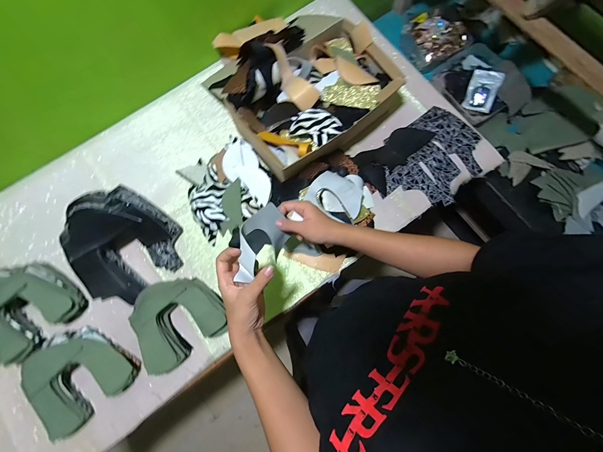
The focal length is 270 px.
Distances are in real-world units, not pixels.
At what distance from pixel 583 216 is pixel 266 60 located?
85.5 centimetres

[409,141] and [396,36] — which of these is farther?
[396,36]

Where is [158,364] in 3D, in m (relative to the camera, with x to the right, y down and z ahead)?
(-0.271, 0.264, 0.510)

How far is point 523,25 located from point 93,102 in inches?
36.72

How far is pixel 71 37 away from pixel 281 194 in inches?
19.03

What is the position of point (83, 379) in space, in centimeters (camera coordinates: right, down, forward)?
(-44.0, 30.9, 54.1)

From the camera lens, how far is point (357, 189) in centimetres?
56.3

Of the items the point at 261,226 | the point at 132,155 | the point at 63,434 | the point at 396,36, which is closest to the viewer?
the point at 261,226

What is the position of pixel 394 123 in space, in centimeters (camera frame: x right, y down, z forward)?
(22.0, -24.3, 63.5)

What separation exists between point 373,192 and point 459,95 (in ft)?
1.31

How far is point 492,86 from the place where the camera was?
2.283ft

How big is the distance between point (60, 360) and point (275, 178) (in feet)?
1.73

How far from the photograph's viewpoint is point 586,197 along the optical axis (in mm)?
690

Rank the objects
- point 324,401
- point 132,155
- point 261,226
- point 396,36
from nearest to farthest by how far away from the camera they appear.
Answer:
point 324,401 → point 261,226 → point 132,155 → point 396,36

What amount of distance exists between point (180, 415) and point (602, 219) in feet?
5.19

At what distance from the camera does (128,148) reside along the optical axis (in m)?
0.64

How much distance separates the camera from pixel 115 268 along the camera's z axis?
0.55 meters

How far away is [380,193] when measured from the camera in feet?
1.98

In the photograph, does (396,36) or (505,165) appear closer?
(505,165)

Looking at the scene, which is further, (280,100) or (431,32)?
(431,32)

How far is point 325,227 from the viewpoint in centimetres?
42.5

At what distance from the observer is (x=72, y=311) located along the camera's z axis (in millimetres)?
523

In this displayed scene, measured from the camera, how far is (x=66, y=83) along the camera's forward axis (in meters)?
0.53
